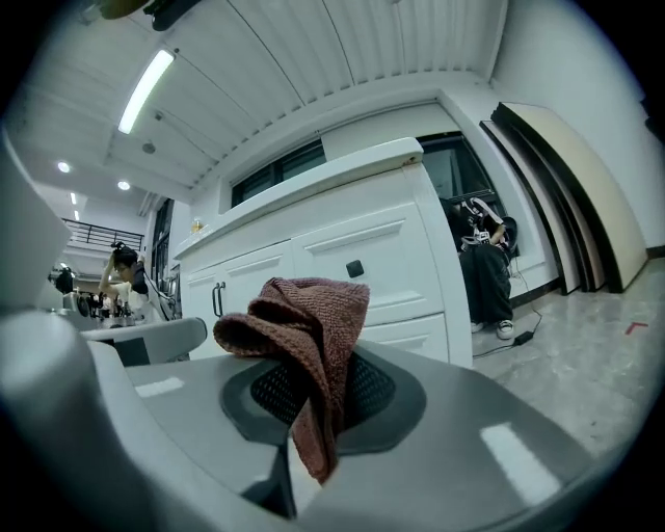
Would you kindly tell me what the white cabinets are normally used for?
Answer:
Cabinets are normally used for storing things.
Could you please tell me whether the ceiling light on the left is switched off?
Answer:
No, the ceiling light on the left is switched on.
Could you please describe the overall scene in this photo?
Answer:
This is a wide, fisheye view of a bright indoor room with white cabinets, a ribbed white ceiling and a grey floor. A brown textured item hangs from the gripper in the foreground. People can be seen on the left and right, and some large panels lean against the wall on the right.
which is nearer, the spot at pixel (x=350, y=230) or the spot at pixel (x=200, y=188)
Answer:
The spot at pixel (x=350, y=230)
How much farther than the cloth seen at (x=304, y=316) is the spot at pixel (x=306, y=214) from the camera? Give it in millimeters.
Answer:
~283 mm
